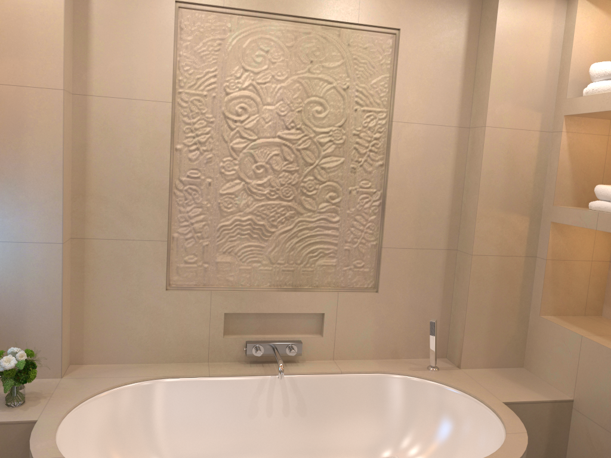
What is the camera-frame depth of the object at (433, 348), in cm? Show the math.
Edge pixels: (432, 320), (432, 370)
Actual span across the view ≈ 25.1 cm
Span in pixels = 370 - 320 = 50 px
Focal length ≈ 530 px
Distance from the camera = focal length × actual span / span in pixels = 530 × 25.1 / 50 = 266.1 cm
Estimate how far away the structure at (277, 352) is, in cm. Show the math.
Edge pixels: (245, 353), (302, 353)
Actual span across the view ≈ 27.3 cm
Span in pixels = 302 - 245 = 57 px
Distance from the camera = focal length × actual span / span in pixels = 530 × 27.3 / 57 = 253.8 cm
